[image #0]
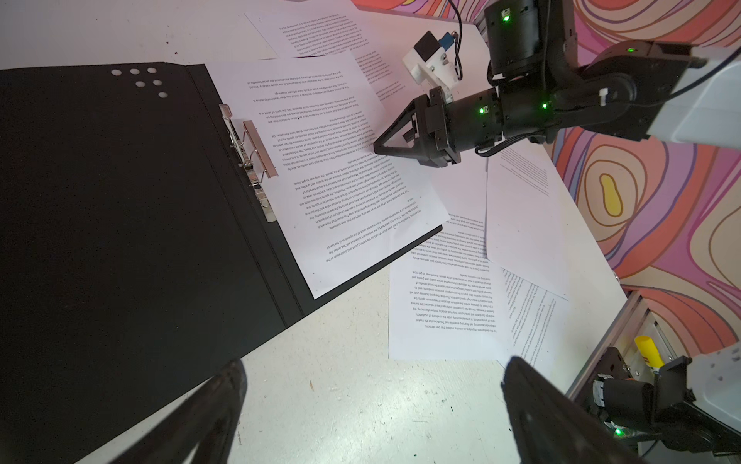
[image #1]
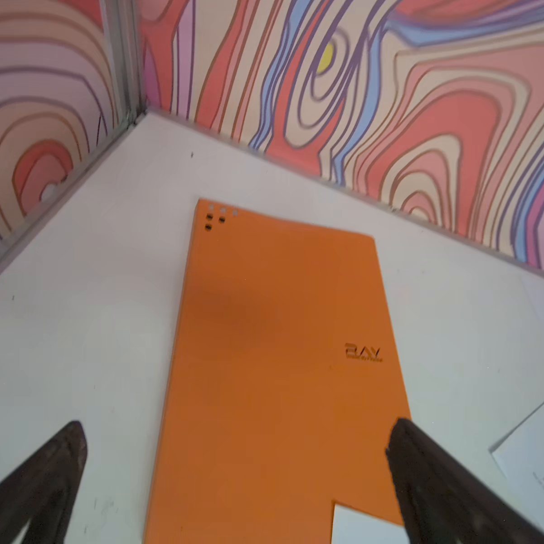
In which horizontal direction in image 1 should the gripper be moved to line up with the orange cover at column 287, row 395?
right
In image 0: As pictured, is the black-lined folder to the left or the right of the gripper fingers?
left
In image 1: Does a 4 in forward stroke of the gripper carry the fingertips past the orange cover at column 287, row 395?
no
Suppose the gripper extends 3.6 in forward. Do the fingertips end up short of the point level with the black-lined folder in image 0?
yes
